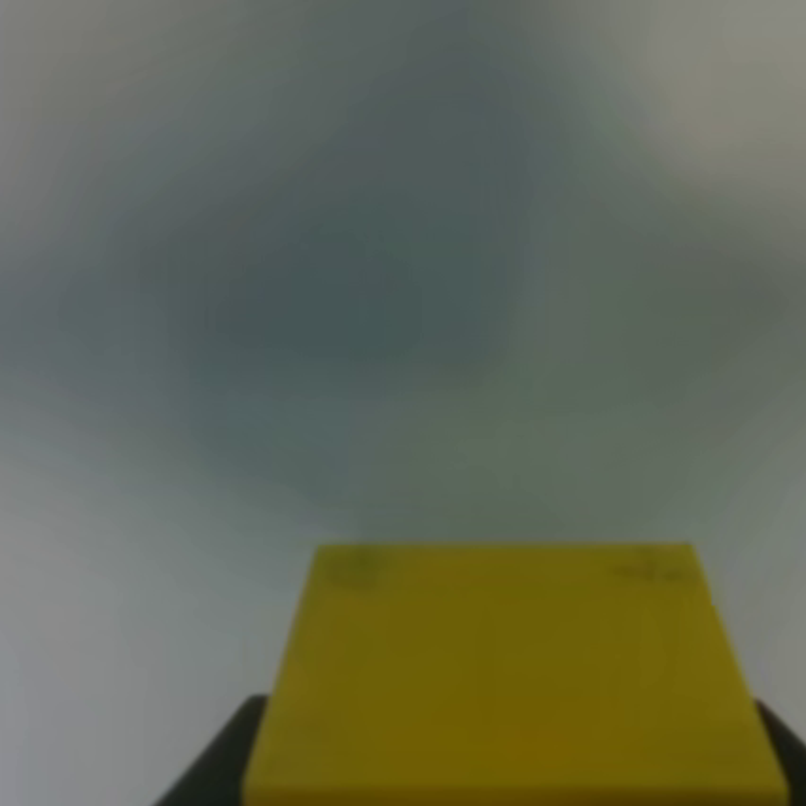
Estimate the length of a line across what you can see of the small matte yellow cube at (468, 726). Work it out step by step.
Actual span ≈ 4.3 cm
Opposite edges: (262, 726), (761, 726)
Span in the image = 761 - 262 = 499 px
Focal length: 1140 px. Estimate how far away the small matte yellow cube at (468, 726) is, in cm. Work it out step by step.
Distance = focal length × actual span / span in the image = 1140 × 4.3 / 499 = 9.8 cm
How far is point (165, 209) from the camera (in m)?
0.164
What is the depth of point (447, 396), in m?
0.174
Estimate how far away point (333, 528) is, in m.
0.184
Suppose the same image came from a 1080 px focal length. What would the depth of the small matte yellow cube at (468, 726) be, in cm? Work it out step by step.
Distance = focal length × actual span / span in the image = 1080 × 4.3 / 499 = 9.3 cm
